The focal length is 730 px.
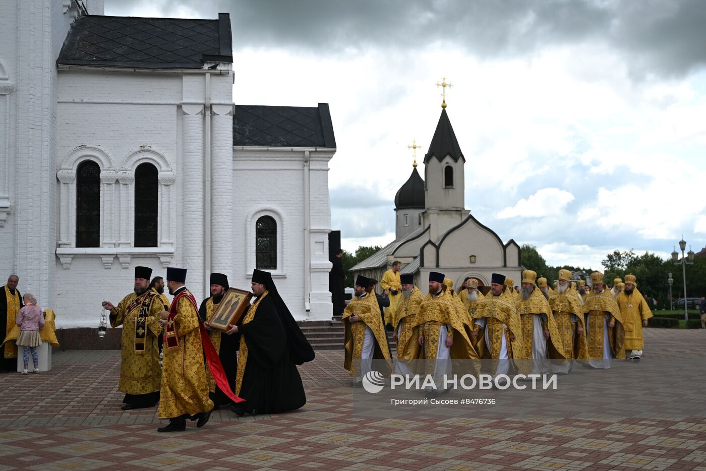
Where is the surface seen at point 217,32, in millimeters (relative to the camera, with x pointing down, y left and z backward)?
(-5657, 3787, -20438)

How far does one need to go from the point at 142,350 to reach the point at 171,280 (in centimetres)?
184

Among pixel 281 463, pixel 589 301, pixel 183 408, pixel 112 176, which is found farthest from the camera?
pixel 112 176

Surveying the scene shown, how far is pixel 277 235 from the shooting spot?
66.1 ft

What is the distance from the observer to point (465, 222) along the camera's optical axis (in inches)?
1822

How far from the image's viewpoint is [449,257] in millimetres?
46250

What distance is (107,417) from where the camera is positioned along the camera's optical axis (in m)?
8.84

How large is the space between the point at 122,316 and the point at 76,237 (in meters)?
9.06

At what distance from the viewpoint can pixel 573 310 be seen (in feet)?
44.6

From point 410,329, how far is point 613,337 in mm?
6176

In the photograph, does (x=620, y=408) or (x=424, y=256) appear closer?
(x=620, y=408)

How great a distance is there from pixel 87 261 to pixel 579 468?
48.0ft

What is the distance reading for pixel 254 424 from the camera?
8.26 metres

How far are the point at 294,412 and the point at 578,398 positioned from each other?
386cm

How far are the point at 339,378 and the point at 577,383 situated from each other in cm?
383

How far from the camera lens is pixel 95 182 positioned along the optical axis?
60.2ft

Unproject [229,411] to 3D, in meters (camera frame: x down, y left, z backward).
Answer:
(2.21, 1.56, -9.24)

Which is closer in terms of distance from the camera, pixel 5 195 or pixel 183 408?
pixel 183 408

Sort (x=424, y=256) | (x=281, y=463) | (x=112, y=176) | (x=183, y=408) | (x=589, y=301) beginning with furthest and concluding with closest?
(x=424, y=256) > (x=112, y=176) > (x=589, y=301) > (x=183, y=408) > (x=281, y=463)

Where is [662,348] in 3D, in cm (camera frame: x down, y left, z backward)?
(290, -795, -1881)

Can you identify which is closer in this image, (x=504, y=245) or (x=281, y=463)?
(x=281, y=463)

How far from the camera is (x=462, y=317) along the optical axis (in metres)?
10.5

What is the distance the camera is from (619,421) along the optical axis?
8039 mm
